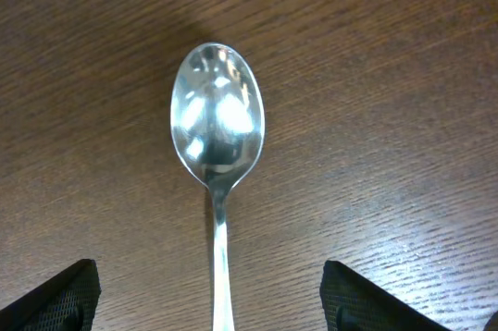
<question>What distance along the pointing axis separates the jaws from the spoon at (217, 120)?</question>
<answer>roughly 0.050 metres</answer>
<question>How far do I need to slide sideways to line up with the spoon at (217, 120)?</question>
<answer>right by 0.004 metres</answer>
<question>To aim at the spoon at (217, 120), must I shift up or down in what my camera sees?</question>
<answer>up</answer>
